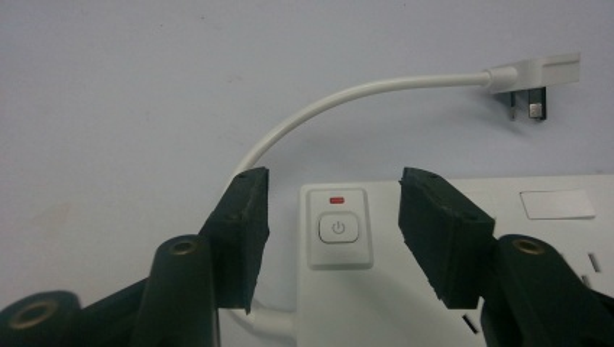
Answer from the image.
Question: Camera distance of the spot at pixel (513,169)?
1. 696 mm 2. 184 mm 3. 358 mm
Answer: 2

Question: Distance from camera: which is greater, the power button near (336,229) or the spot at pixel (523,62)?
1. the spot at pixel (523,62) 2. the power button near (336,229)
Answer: 1

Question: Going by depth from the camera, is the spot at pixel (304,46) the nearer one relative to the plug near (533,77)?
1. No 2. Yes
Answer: 1

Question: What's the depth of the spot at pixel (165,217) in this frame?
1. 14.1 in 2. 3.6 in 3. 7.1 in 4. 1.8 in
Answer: 3

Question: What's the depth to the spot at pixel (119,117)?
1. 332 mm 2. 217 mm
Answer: 2

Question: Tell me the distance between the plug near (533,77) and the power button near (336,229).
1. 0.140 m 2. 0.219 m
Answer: 1

